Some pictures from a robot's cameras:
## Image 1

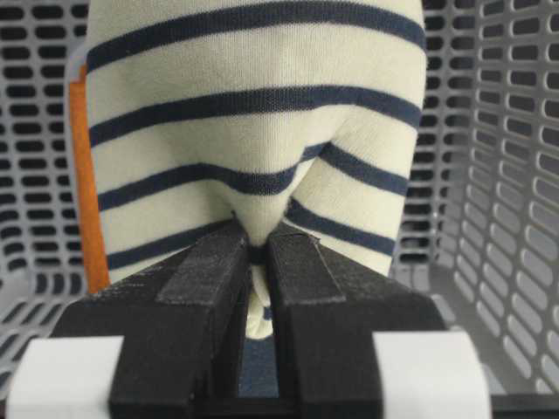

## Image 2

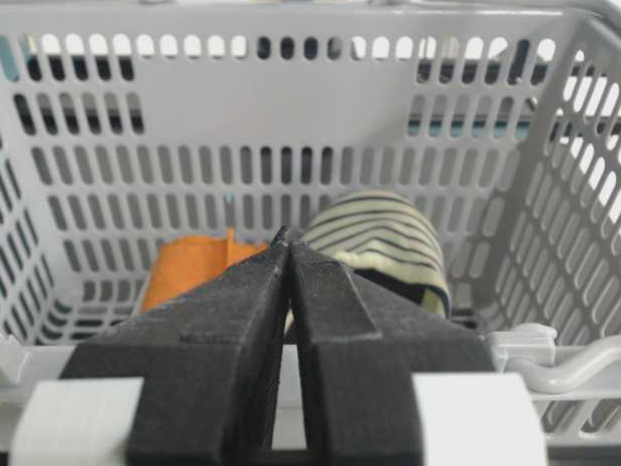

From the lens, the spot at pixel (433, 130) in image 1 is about 402 millimeters away.
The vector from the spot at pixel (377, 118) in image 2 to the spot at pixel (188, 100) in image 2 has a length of 121 millimeters.
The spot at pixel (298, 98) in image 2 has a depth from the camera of 403 millimeters.
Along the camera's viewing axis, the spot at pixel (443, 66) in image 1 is 391 millimeters out.
